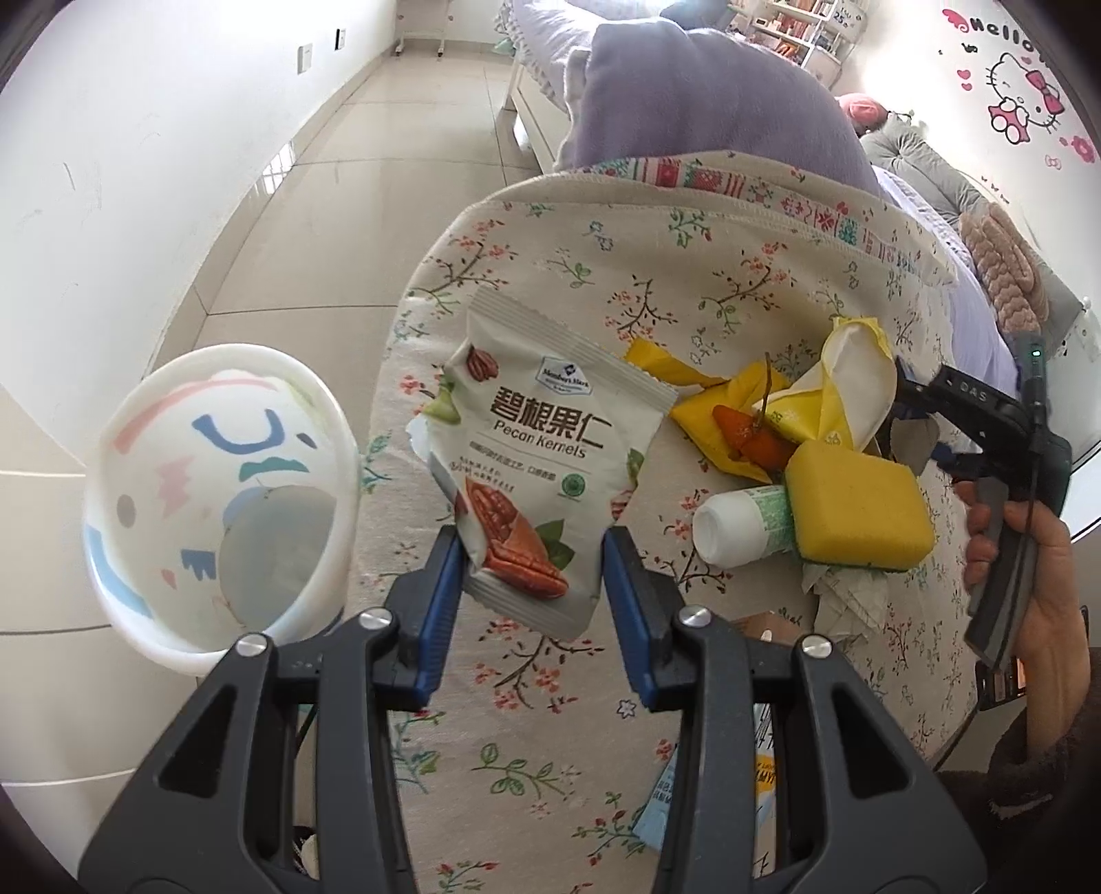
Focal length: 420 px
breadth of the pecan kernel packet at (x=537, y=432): 6.5 cm
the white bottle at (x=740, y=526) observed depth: 18.2 cm
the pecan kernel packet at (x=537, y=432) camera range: 11.8 cm
